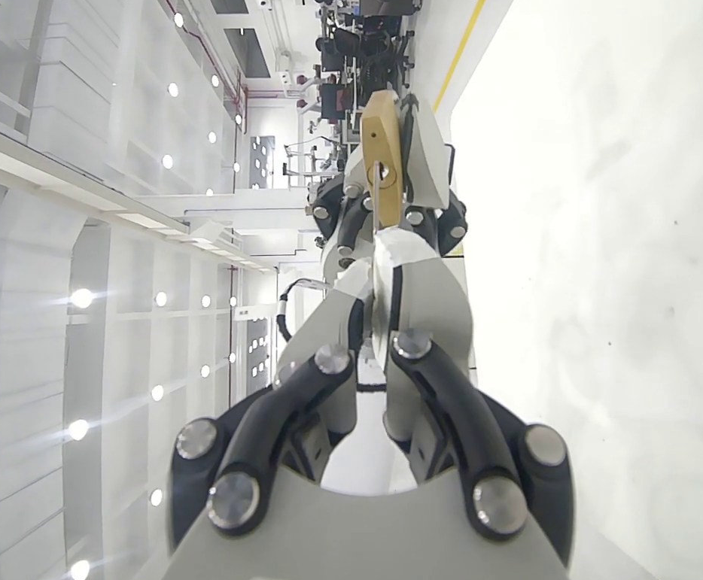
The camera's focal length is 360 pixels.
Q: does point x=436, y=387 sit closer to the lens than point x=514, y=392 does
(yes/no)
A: Yes
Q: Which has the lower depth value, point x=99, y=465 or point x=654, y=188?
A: Point x=654, y=188
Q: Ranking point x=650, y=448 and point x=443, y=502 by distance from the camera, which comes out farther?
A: Point x=650, y=448
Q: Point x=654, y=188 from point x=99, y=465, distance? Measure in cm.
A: Roughly 604.0 centimetres
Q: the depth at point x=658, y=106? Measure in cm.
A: Roughly 23.6 centimetres
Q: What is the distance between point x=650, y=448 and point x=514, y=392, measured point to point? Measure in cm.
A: Roughly 23.2 centimetres
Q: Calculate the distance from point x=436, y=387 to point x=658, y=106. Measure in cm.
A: Roughly 29.1 centimetres
